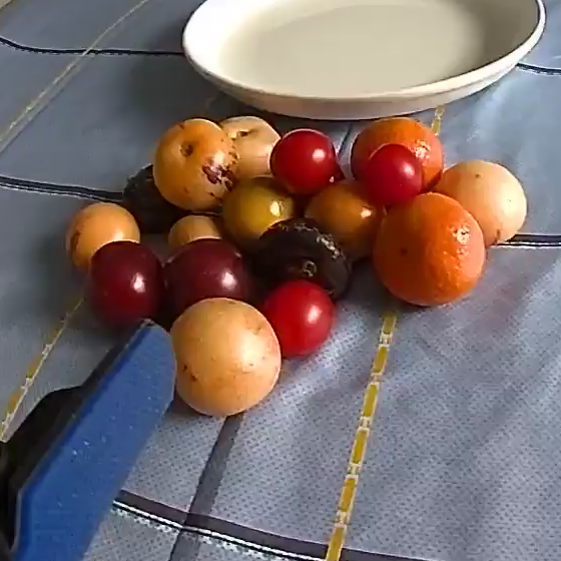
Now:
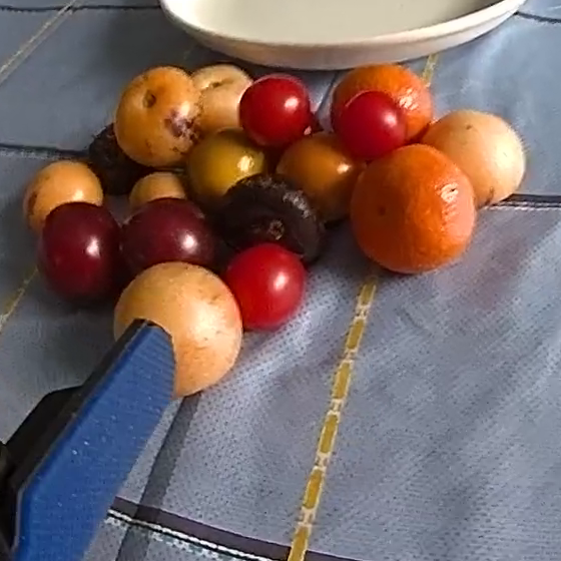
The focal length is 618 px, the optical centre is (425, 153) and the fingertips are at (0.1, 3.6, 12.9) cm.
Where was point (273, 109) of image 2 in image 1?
[303, 160]
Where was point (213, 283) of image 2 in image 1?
[255, 315]
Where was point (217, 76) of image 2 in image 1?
[245, 126]
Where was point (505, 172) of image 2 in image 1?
[509, 216]
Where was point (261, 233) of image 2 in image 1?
[295, 272]
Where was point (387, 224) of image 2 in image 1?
[407, 264]
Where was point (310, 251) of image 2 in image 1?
[338, 288]
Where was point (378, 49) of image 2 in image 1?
[393, 102]
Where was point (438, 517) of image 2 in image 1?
[457, 516]
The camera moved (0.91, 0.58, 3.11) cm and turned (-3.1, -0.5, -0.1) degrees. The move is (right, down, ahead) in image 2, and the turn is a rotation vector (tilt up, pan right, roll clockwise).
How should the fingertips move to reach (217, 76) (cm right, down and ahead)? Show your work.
Same point in image 1: (245, 126)
Lens distortion: too large to triangulate
Depth ≈ 29.8 cm
Right of the camera ≈ -10.5 cm
Down from the camera ≈ -3.9 cm
From the fingertips = (right, down, depth) − fingertips = (-10.5, -3.9, 29.8) − (0.1, 3.6, 12.9) = (-10.6, -7.5, 16.9) cm
Would closing now pinch that exact spot? no
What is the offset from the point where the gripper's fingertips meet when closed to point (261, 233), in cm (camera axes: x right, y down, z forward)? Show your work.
Same point in image 1: (295, 272)
Lens distortion: small
With the camera's turn undone = (295, 272) rotated by (3.1, 0.5, 0.1) degrees = (302, 237)
Disparity in x = 302 − 261 = 41 px
Pixels from centre = 302 − 425 = -123 px
Depth = (focal length × move right − pixels from centre × move ahead) ÷ disparity = (618 × 0.91 − (-123) × 3.11) ÷ 41 = (562.38 − (-382.53)) ÷ 41 = 944.91 ÷ 41 = 23.0 cm
Right of the camera ≈ -6.3 cm
Down from the camera ≈ 3.1 cm
From the fingertips = (right, down, depth) − fingertips = (-6.3, 3.1, 23.0) − (0.1, 3.6, 12.9) = (-6.4, -0.5, 10.1) cm
Would closing now pinch that exact spot? no
